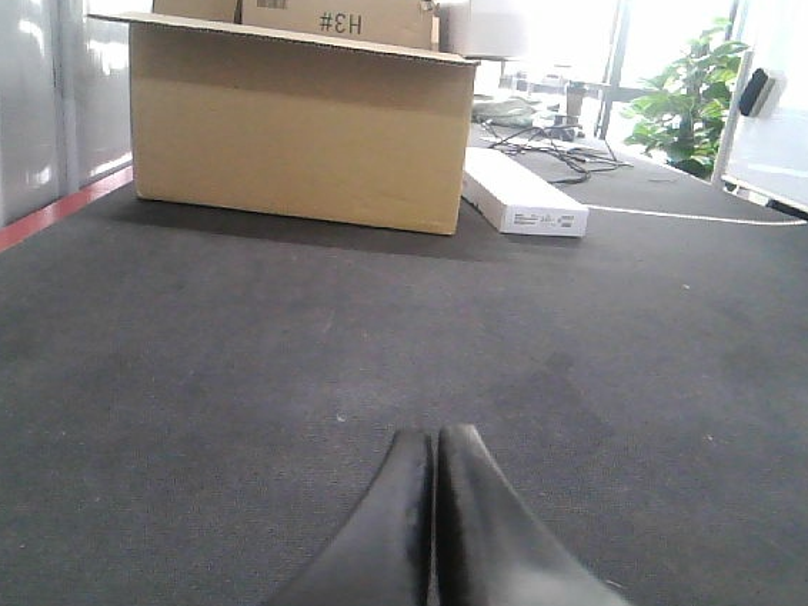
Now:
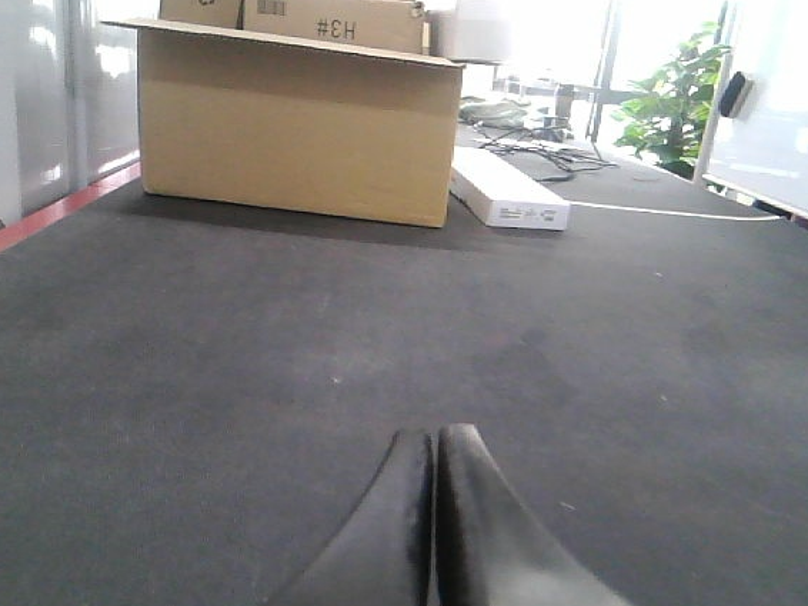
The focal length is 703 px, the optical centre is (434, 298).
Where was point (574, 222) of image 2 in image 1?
[592, 228]
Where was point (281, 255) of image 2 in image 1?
[282, 267]
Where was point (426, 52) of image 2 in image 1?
[435, 47]
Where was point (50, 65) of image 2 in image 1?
[38, 61]
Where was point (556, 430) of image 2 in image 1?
[592, 481]
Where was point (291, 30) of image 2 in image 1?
[293, 25]
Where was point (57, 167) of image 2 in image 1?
[46, 170]
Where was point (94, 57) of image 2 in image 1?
[86, 54]
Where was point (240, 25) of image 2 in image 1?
[238, 19]
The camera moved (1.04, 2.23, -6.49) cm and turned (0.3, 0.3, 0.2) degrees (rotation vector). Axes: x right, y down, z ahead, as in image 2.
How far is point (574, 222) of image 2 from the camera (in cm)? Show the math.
Same point in image 1: (592, 228)
Lens distortion: small
Corrected for the turn = (592, 228) rotated by (-0.3, -0.3, -0.2) degrees = (588, 231)
Parallax in x = 588 - 574 = 14 px
Pixels from centre = 588 - 434 = 154 px
Depth = (focal length · move right - pixels from centre · move ahead) / parallax = (703 · 1.04 - 154 · (-6.49)) / 14 = (731.12 - (-999.46)) / 14 = 1730.58 / 14 = 123.6 cm
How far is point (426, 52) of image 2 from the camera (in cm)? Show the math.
Same point in image 1: (435, 47)
Lens distortion: small
Corrected for the turn = (435, 47) rotated by (-0.3, -0.3, -0.2) degrees = (430, 51)
Parallax in x = 430 - 426 = 4 px, too small to triangulate
Depth by eye ≈ 102.6 cm
